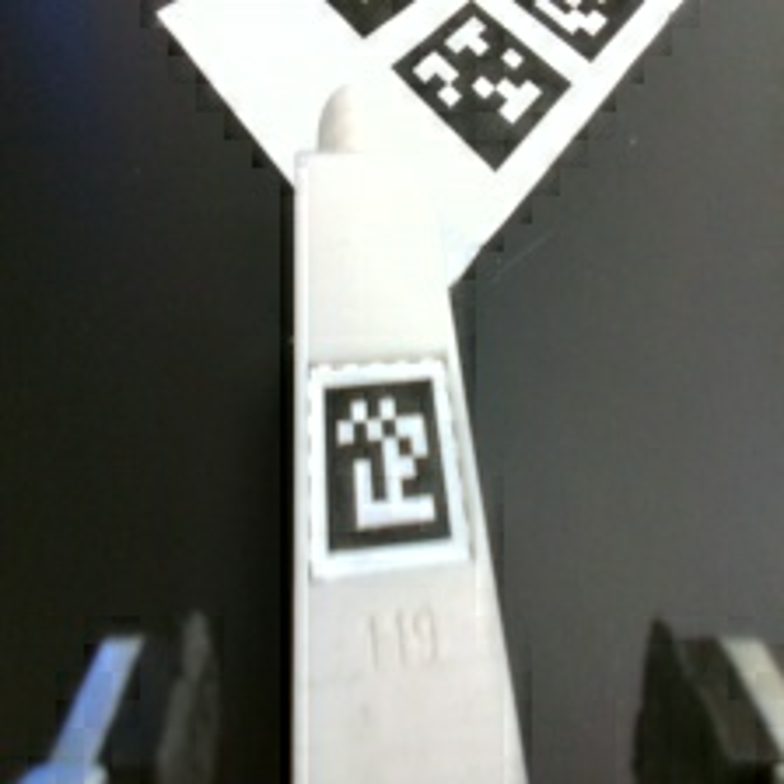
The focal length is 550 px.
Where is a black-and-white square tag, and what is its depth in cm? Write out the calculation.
Location: (386, 474)
Edge pixels: (311, 472), (458, 464)
Apparent size = sqrt((458 - 311)^2 + (472 - 464)^2) = 147 px
True size: about 2.4 cm
Depth = focal length * true size / apparent size = 550 * 2.4 / 147 = 9.0 cm
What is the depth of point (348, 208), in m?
0.119
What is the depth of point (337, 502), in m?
0.088
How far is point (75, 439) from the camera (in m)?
0.129
